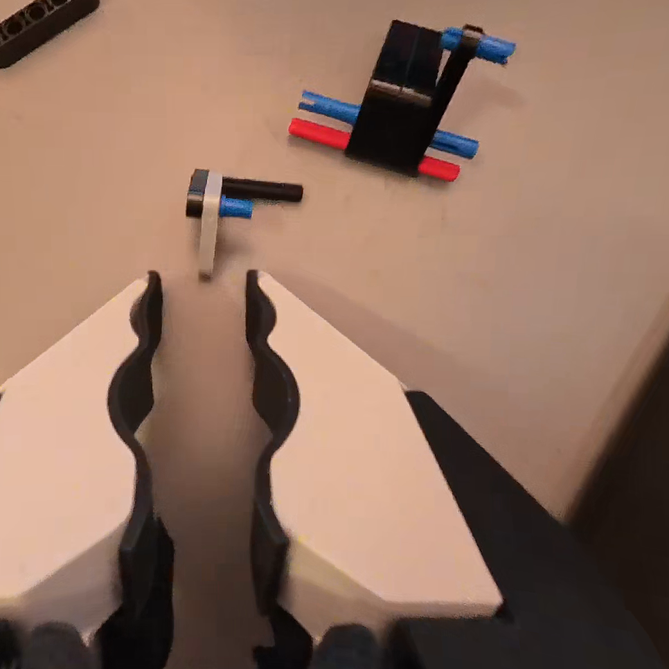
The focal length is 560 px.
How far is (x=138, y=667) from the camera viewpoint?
12.9cm

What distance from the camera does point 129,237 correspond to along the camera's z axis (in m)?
0.151

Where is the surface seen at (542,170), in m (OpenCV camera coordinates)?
(0.053, -0.045, 0.172)

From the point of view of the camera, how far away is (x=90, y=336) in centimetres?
10.0

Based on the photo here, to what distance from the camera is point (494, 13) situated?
0.180 m

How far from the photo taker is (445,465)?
86mm

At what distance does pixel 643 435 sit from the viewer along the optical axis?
15.1 cm

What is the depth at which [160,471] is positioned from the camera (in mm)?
140

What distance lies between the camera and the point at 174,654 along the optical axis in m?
0.132

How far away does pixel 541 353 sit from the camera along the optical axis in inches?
6.35
